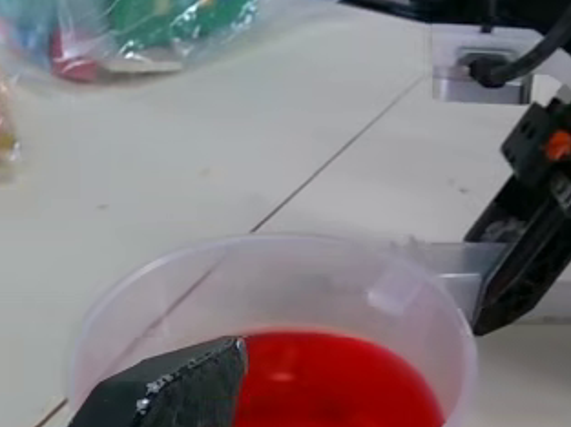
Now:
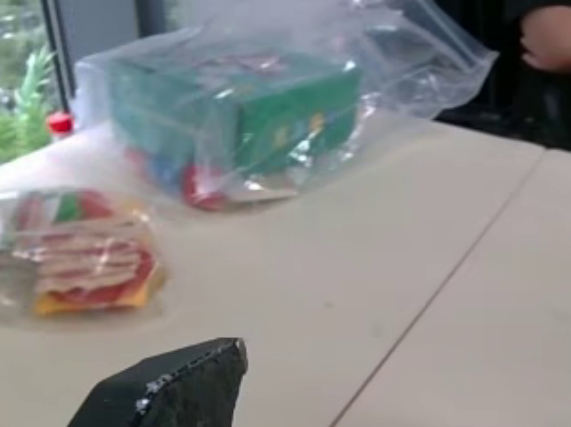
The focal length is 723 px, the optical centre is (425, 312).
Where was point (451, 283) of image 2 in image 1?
[341, 155]
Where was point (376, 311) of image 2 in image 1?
[253, 180]
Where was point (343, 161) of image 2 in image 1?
[237, 35]
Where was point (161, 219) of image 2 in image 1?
[21, 88]
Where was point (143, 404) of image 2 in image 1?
on the gripper
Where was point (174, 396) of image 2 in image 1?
on the gripper
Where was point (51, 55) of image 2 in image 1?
out of view
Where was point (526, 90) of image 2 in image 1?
out of view
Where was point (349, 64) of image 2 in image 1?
out of view
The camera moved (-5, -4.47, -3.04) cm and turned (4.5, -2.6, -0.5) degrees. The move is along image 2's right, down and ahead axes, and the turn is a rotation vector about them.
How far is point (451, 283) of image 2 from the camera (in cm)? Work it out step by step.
In image 1: (341, 155)
Lens distortion: small
Without the rotation = (341, 155) rotated by (-4.5, 2.6, 0.5) degrees = (376, 214)
Parallax in x = 376 - 451 = -75 px
Pixels from centre = 376 - 425 = -49 px
Depth = (focal length * move right - pixels from centre * move ahead) / parallax = (723 * (-5) - (-49) * (-3.04)) / (-75) = (-3615 - 148.96) / (-75) = -3763.96 / (-75) = 50.2 cm
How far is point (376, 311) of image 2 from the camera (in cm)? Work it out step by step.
In image 1: (253, 180)
Lens distortion: small
Without the rotation = (253, 180) rotated by (-4.5, 2.6, 0.5) degrees = (290, 238)
Parallax in x = 290 - 376 = -86 px
Pixels from centre = 290 - 425 = -135 px
Depth = (focal length * move right - pixels from centre * move ahead) / parallax = (723 * (-5) - (-135) * (-3.04)) / (-86) = (-3615 - 410.4) / (-86) = -4025.4 / (-86) = 46.8 cm
